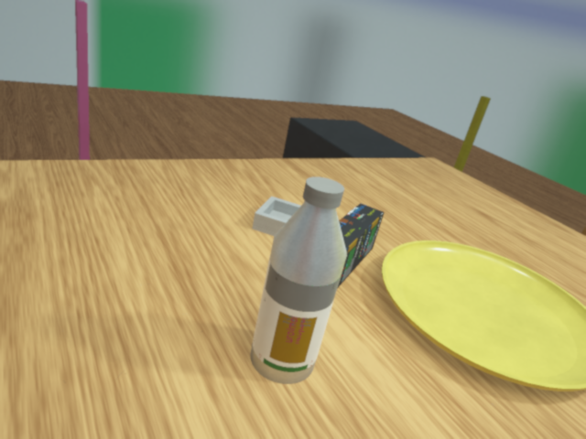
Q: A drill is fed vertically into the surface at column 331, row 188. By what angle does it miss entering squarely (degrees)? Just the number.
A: 1
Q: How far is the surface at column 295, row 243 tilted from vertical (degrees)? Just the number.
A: 26
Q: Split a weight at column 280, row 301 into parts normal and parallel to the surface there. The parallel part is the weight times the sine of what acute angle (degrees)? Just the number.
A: 90
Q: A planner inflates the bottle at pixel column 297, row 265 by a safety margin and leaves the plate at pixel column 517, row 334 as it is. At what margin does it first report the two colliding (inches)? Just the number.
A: 5
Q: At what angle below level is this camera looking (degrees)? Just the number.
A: 26
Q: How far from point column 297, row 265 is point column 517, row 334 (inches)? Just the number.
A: 13
